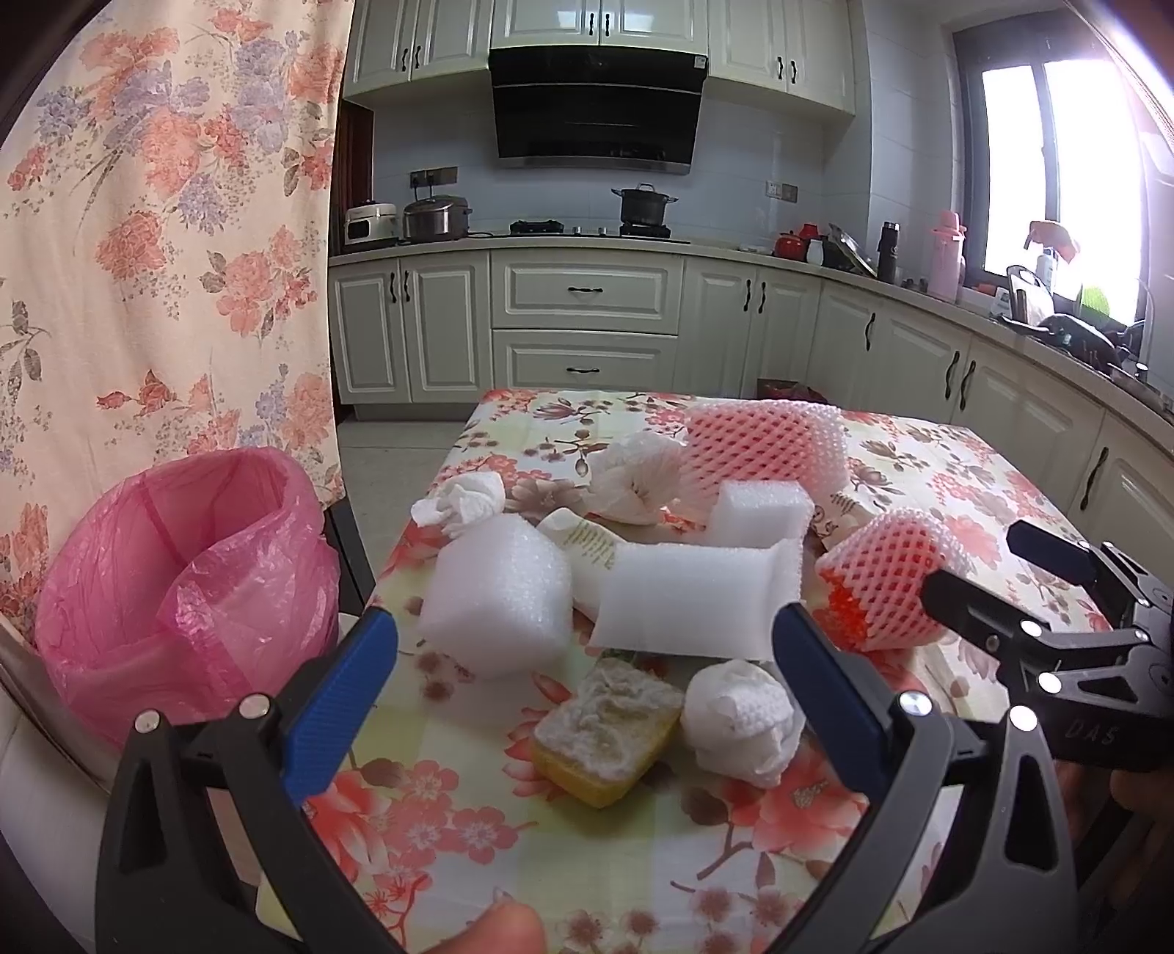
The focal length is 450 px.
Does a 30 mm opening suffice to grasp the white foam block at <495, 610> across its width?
no
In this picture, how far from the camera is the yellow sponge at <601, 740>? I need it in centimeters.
~16.9 cm
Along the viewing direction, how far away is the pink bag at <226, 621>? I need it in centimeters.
~15.2 cm
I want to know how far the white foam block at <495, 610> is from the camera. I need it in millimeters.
~192 mm
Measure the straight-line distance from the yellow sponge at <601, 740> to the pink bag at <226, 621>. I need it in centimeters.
~17.8 cm
